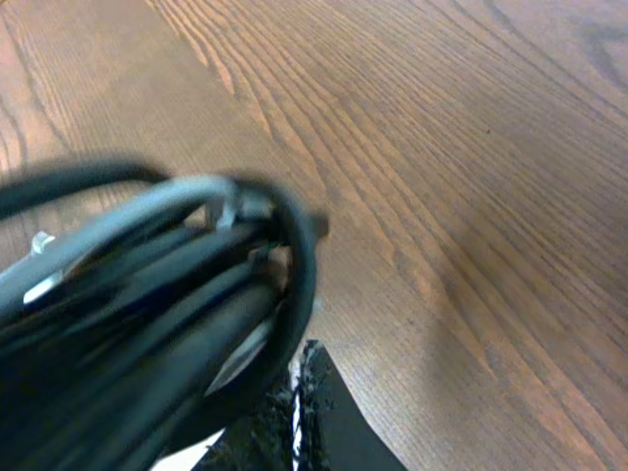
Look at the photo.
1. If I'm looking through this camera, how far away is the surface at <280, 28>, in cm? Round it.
46 cm
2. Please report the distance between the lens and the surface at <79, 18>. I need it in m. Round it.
0.58 m
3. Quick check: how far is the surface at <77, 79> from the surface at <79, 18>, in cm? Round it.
12 cm
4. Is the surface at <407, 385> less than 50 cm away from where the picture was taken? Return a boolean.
true
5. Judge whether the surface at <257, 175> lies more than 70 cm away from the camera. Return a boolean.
false
